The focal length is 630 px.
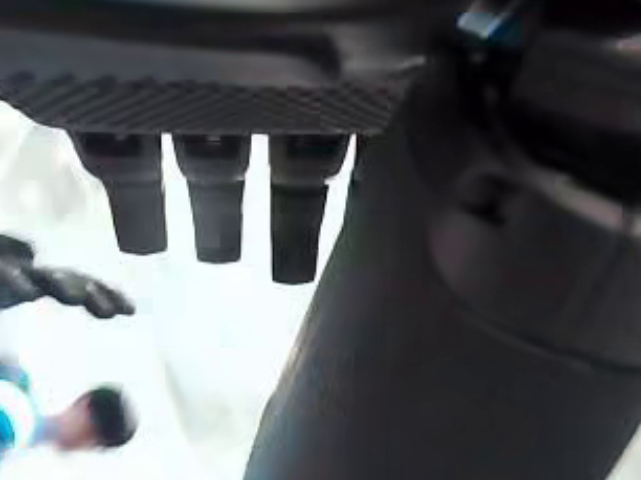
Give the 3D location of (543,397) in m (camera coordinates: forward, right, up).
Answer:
(0.066, 0.023, -0.016)

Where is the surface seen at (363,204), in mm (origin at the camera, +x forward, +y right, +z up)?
(72, 5, 4)

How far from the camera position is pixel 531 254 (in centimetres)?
6.0

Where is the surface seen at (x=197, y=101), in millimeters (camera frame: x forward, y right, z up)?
(73, -14, 15)

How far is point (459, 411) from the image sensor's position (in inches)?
2.70

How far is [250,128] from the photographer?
8.5 centimetres

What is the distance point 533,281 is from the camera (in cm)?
6.1

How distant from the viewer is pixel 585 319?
61mm

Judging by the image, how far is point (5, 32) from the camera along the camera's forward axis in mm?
57

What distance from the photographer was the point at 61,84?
0.068m

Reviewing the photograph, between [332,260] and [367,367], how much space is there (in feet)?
0.045

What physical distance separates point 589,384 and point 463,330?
0.015 m

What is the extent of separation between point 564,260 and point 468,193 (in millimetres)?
11

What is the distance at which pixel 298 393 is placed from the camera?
3.17 inches

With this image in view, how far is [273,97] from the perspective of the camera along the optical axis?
0.071 m

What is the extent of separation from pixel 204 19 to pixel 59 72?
0.019 metres
